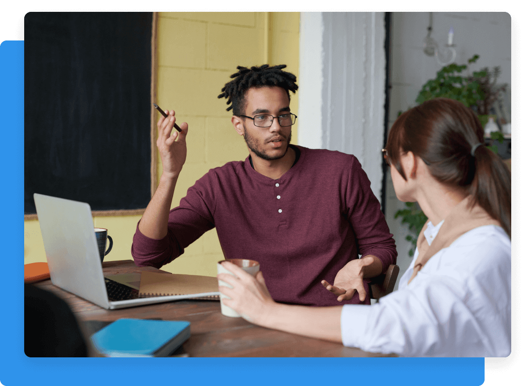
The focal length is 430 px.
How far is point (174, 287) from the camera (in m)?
1.088
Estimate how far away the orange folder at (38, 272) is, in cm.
117.2
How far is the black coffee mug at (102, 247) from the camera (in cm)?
126.5
